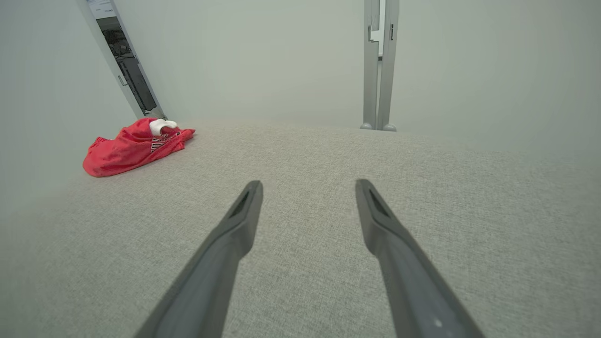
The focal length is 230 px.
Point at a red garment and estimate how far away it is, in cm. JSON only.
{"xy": [122, 154], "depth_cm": 36.8}
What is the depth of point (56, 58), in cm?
65.5
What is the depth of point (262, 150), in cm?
37.6
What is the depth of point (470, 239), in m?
0.195
